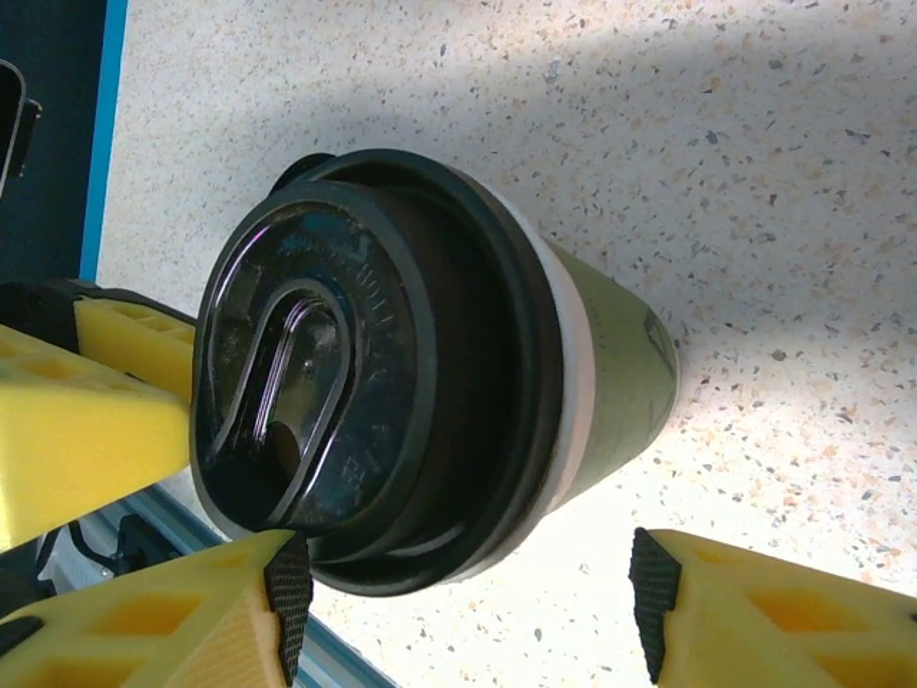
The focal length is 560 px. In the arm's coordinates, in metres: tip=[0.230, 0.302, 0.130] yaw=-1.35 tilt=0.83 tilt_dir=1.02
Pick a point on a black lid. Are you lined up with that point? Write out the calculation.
Black lid: at (377, 402)
Where the gripper would land, going straight down: (472, 556)
Error right in the image ≈ -0.008 m
Error up in the image ≈ 0.026 m
Image right, in the arm's axes = (cos(yaw), sin(yaw)) = (cos(-1.35), sin(-1.35)) = (0.219, -0.976)
Image up, in the arm's axes = (-sin(yaw), cos(yaw)) = (0.976, 0.219)
Move = error right × image right + error up × image up = -0.008 × (0.219, -0.976) + 0.026 × (0.976, 0.219) = (0.024, 0.014) m
New position = tip + move = (0.230, 0.302) + (0.024, 0.014) = (0.254, 0.316) m
Length of the move = √(0.024² + 0.014²) = 0.028 m
Lined up (within 0.02 m)? 0.028 ≥ 0.02, so no
